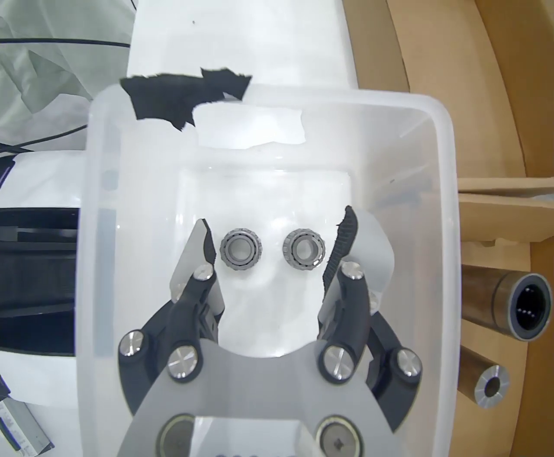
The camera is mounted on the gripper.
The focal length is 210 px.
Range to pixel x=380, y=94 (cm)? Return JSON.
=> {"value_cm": 10.9}
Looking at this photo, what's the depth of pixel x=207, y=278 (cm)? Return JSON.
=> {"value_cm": 8.7}
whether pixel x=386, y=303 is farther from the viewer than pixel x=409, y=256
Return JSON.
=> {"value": true}
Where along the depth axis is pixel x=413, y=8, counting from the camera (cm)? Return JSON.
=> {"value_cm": 21.9}
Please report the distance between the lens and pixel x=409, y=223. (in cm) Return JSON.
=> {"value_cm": 12.9}
